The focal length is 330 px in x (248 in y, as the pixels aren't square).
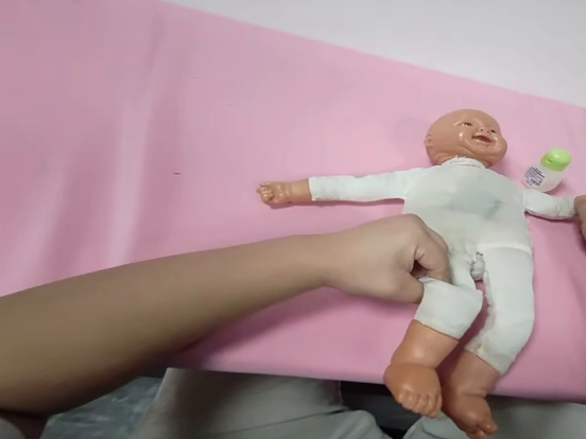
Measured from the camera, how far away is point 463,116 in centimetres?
41.1

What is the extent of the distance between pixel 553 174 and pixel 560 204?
6.5cm

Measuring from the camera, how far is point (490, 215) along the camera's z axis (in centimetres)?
33.6

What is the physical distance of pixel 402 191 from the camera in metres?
0.420

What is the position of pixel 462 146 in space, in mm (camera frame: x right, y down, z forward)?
(197, -123, 383)

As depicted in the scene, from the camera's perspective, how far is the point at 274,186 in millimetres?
459

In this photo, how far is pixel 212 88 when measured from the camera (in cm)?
62.9

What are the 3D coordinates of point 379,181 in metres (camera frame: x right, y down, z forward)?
(0.100, -0.062, 0.435)

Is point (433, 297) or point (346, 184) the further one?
point (346, 184)

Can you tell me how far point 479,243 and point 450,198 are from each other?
0.080 meters

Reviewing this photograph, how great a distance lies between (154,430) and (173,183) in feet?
1.128

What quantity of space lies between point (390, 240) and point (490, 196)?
174mm

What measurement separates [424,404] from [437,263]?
126 mm

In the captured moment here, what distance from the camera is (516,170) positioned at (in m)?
0.474

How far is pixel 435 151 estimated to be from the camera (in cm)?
42.9

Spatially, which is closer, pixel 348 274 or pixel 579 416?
pixel 348 274

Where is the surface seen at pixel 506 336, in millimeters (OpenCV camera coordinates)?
(174, 144, 262)

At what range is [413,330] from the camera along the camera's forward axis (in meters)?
0.267

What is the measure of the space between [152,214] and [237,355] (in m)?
0.226

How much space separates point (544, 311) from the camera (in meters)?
0.314

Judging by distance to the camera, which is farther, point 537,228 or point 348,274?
point 537,228
